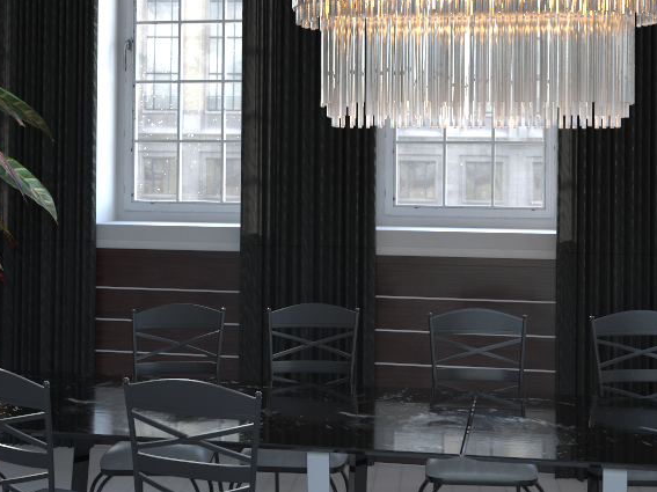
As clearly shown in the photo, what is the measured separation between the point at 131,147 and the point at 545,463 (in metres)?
3.62

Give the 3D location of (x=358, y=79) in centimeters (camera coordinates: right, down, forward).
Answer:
(10, -55, 337)

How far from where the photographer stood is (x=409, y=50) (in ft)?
10.9

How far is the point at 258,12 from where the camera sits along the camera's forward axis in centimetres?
536

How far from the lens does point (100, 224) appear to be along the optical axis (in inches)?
224

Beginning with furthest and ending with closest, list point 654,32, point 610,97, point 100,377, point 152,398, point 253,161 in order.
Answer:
point 253,161 > point 654,32 > point 100,377 > point 610,97 > point 152,398

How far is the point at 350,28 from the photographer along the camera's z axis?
3358 mm

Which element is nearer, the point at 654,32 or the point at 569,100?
the point at 569,100

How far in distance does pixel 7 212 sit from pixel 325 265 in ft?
5.92

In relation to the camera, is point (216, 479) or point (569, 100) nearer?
point (216, 479)

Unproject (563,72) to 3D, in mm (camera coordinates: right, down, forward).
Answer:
(753, -555, 3232)

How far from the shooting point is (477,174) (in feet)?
18.3

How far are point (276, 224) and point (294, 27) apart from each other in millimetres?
1036

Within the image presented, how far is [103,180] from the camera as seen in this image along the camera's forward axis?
231 inches

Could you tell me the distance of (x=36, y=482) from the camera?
5.13 m

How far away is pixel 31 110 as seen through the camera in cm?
527

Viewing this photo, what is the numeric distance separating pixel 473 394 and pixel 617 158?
172 centimetres

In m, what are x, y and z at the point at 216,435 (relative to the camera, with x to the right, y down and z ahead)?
(-0.31, 0.52, 2.91)

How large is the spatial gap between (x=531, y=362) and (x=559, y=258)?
0.56 m

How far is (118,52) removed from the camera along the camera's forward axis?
19.6 feet

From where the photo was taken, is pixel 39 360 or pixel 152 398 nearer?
pixel 152 398

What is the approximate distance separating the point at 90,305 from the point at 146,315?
4.33 feet

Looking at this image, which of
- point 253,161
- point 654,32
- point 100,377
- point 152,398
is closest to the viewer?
point 152,398
